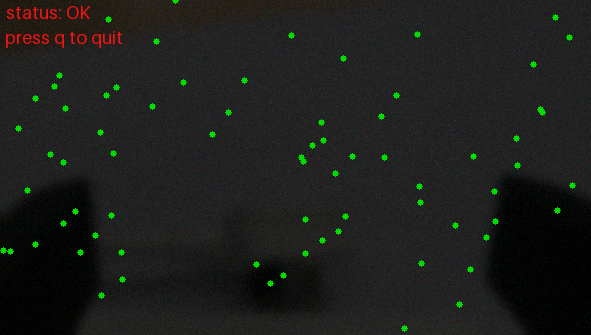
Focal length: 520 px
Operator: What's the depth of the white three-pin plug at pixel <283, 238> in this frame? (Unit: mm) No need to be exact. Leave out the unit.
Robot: 143
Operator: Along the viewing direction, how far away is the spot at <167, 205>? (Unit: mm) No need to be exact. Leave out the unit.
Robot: 183
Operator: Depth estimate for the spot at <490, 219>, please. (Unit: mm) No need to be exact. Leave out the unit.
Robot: 217
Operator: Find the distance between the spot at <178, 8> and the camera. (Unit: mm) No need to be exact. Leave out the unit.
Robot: 325
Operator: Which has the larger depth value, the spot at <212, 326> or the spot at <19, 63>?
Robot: spot at <19, 63>
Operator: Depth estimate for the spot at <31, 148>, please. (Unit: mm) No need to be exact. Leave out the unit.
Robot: 187
